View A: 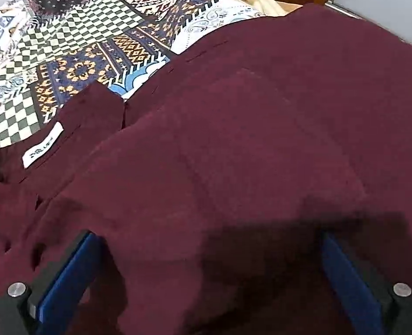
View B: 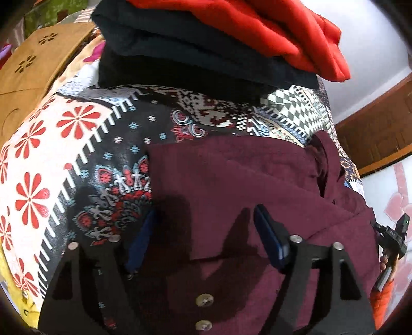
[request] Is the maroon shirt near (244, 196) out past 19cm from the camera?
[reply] No
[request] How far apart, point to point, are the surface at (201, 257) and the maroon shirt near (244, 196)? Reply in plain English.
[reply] In the real scene, the surface at (201, 257) and the maroon shirt near (244, 196) are separated by 5.7cm, point to point.
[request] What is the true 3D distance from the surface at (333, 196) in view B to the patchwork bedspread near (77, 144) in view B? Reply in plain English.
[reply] In the real scene, the surface at (333, 196) in view B and the patchwork bedspread near (77, 144) in view B are separated by 33.0cm, point to point.
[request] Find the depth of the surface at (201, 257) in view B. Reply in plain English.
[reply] The estimated depth of the surface at (201, 257) in view B from the camera is 9.8cm.
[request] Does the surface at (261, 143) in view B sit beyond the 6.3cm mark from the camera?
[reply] Yes
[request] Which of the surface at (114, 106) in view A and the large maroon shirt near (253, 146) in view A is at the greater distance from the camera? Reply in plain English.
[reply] In terms of distance to the camera, between the surface at (114, 106) in view A and the large maroon shirt near (253, 146) in view A the larger belongs to the surface at (114, 106) in view A.
